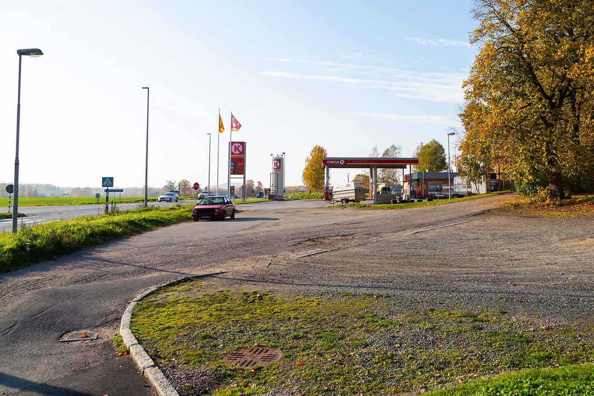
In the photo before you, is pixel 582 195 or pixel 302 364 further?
pixel 582 195

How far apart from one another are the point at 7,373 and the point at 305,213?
26589 mm

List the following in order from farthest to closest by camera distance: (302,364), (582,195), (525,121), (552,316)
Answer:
(582,195), (525,121), (552,316), (302,364)

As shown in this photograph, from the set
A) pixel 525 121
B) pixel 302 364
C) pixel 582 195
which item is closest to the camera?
pixel 302 364

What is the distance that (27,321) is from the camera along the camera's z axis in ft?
22.3

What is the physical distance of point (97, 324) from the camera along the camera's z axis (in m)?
6.75

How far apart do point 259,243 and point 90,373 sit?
10.7 m

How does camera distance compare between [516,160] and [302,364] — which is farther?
[516,160]

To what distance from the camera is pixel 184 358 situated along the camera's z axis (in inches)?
201

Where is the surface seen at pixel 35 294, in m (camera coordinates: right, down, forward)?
(-5.11, 1.88, 8.48)

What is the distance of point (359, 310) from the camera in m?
6.93

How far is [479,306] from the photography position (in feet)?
23.2

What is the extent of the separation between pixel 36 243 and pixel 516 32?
83.3 feet

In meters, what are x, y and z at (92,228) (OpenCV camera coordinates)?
(-7.61, 1.14, 16.19)

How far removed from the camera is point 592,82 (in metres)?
21.8

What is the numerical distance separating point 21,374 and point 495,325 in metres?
5.91

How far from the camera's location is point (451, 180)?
73312mm

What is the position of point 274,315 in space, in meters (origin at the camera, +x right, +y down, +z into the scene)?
(-0.34, 1.82, 6.71)

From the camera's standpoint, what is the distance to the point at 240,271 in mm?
10727

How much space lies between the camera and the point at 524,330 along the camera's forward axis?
576cm

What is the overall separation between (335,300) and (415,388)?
345cm

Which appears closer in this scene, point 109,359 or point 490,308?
point 109,359

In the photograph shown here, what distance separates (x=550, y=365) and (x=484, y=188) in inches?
2229
